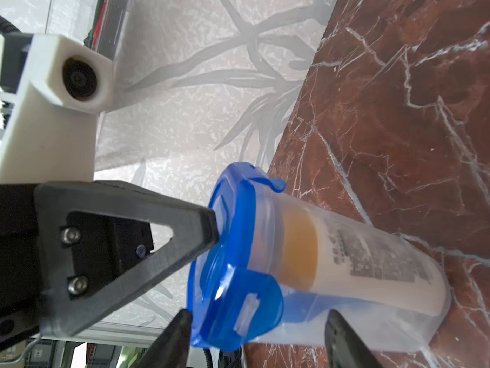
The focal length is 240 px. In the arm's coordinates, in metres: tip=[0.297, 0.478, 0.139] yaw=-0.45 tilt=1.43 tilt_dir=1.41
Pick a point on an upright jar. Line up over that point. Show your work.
Upright jar: pixel (364, 274)
Going straight down, the gripper lands at: (460, 356)
Error right in the picture: about 0.012 m (measured in the arm's xy plane; from this camera angle, the point appears left of the landing spot)
Error up in the picture: about 0.024 m
Picture right, in the arm's axes = (cos(yaw), sin(yaw)) = (cos(-0.45), sin(-0.45)) = (0.900, -0.435)
Picture up, in the arm's axes = (-sin(yaw), cos(yaw)) = (0.435, 0.900)
Move = error right * picture right + error up * picture up = 0.012 * (0.900, -0.435) + 0.024 * (0.435, 0.900) = (0.021, 0.016) m
New position = tip + move = (0.297, 0.478) + (0.021, 0.016) = (0.318, 0.494) m
Distance to move = sqrt(0.021^2 + 0.016^2) = 0.026 m
Lined up before the move (within 0.02 m)? 0.026 >= 0.02, so no
